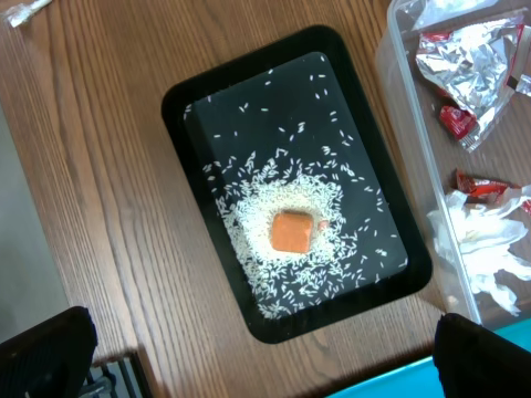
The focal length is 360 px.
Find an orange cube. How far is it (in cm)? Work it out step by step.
Pixel: (292, 226)
Opposite edges: (272, 230), (310, 234)
Span in pixels = √((310 - 272)² + (234 - 230)²) = 38 px
Physical span ≈ 3.7 cm
Distance = focal length × physical span / span in pixels = 360 × 3.7 / 38 = 35.1 cm
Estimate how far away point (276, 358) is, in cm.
38.9
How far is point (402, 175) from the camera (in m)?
0.371
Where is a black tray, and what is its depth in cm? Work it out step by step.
Pixel: (316, 39)
Opposite edges: (243, 56), (348, 316)
Span in pixels = √((348 - 243)² + (316 - 56)²) = 280 px
Physical span ≈ 29.0 cm
Distance = focal length × physical span / span in pixels = 360 × 29.0 / 280 = 37.3 cm
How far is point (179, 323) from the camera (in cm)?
39.6
